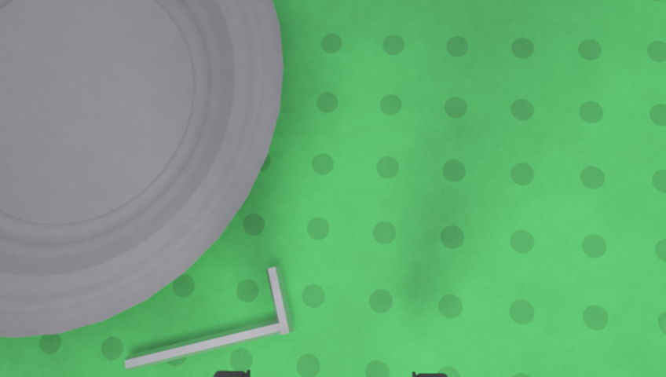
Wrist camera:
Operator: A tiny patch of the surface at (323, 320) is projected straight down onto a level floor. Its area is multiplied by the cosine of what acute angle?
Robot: Roughly 0°.
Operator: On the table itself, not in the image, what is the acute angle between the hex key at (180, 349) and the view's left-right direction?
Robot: Roughly 14°.
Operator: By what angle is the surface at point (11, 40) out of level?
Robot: Roughly 0°.
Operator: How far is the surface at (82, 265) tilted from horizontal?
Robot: Roughly 25°.
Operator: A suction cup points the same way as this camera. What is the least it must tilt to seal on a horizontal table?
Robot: Roughly 10°.
